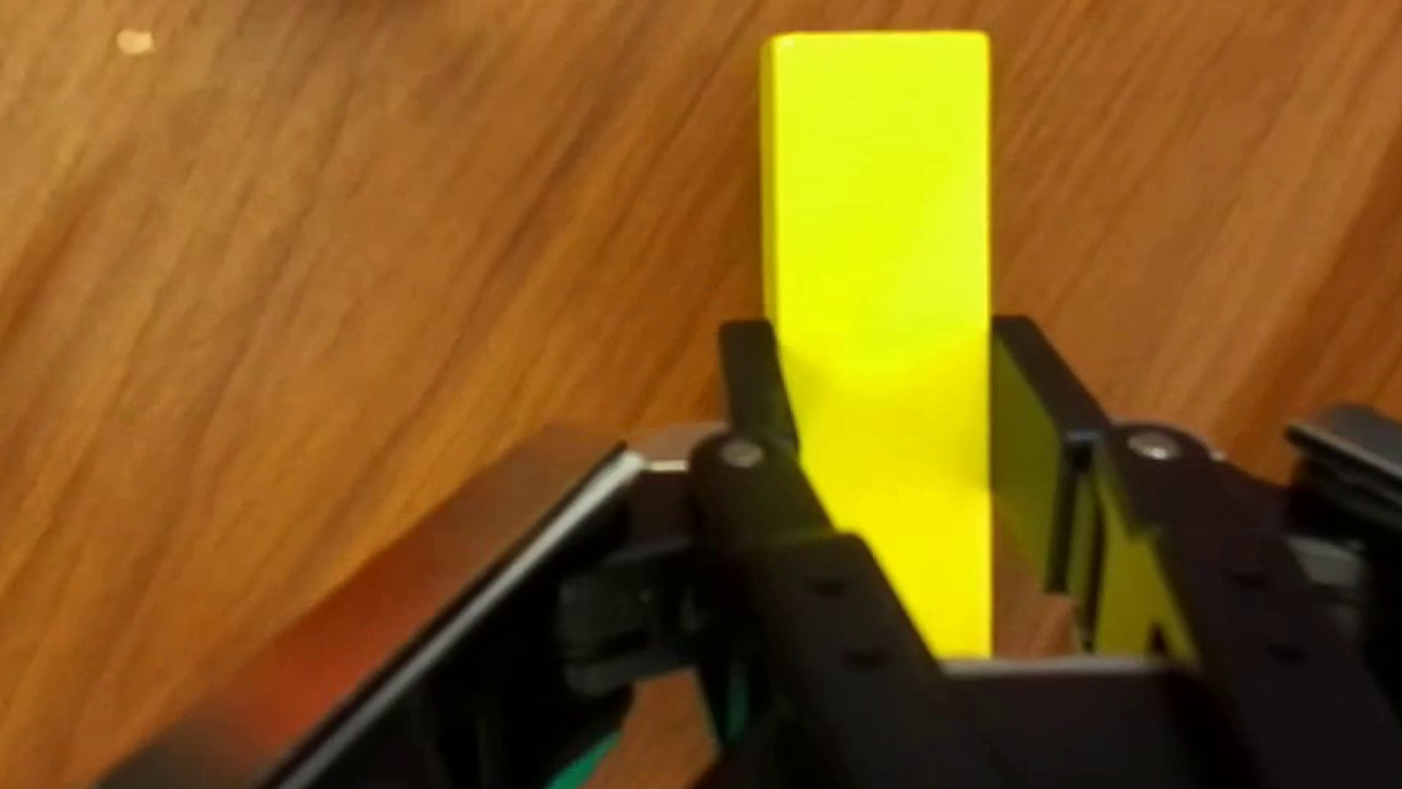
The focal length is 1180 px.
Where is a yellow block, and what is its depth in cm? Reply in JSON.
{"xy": [875, 96], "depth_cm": 15.6}
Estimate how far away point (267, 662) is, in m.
0.094
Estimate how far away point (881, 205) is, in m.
0.157
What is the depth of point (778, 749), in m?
0.087
